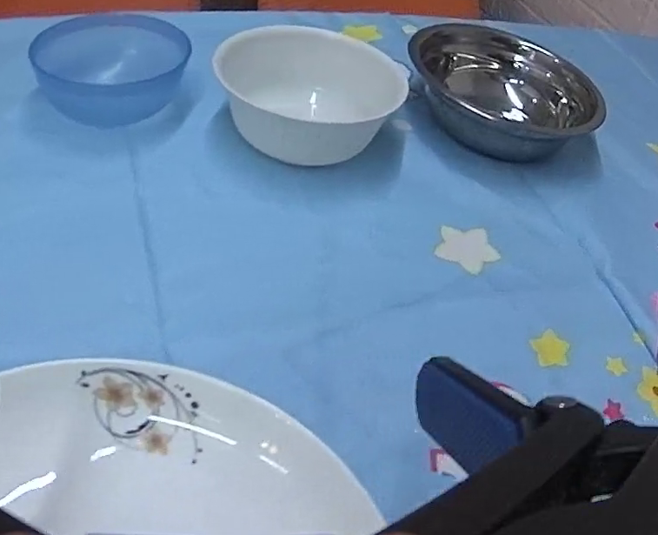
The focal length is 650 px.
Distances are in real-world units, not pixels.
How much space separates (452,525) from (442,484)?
18.8 cm

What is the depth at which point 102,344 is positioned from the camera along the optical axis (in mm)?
263

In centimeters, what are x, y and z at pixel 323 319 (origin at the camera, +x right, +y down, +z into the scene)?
(-0.2, 2.4, 29.8)

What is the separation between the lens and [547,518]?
0.228 feet

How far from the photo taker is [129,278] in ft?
0.95

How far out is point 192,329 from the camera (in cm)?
27.9

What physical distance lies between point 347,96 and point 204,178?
11.6 centimetres

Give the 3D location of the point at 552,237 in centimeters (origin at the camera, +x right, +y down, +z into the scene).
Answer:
(13.3, -1.5, 37.0)

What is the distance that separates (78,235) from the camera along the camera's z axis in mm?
303

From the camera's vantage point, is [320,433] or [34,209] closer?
[320,433]

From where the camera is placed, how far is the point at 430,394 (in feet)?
0.45

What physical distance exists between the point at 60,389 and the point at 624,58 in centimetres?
61.7

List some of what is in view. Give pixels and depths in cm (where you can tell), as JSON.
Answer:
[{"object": "white plate", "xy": [166, 461], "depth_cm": 20.1}, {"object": "blue bowl", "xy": [109, 70]}, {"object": "steel bowl", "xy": [505, 91], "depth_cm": 45.0}, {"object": "white bowl", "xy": [309, 96], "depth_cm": 41.4}, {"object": "tablecloth", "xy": [192, 252], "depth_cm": 31.1}]

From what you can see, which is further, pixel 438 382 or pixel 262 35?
pixel 262 35

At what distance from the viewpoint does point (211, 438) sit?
0.663 ft

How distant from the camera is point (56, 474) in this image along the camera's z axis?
0.19 metres

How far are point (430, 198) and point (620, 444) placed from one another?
0.967ft

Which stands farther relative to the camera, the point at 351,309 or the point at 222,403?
the point at 351,309
